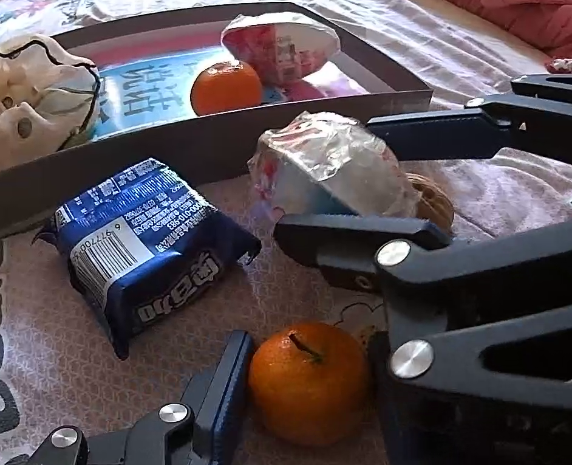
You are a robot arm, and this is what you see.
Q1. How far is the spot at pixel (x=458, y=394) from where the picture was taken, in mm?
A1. Looks like 50 millimetres.

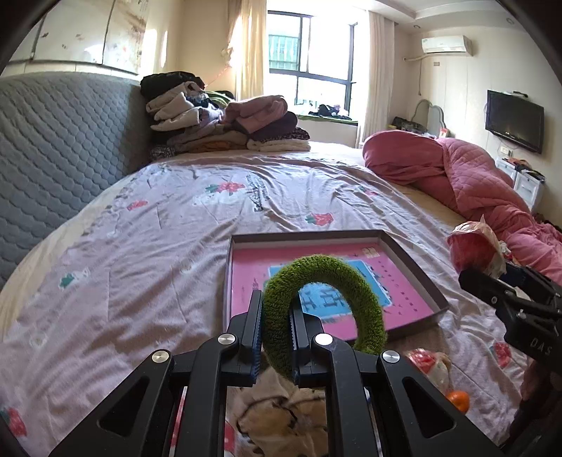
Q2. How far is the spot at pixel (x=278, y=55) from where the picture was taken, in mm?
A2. Looks like 2485 millimetres.

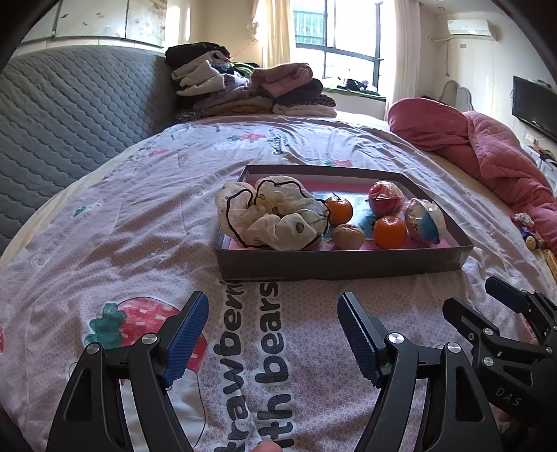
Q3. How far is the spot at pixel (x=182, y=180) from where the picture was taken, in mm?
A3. Looks like 368 millimetres.

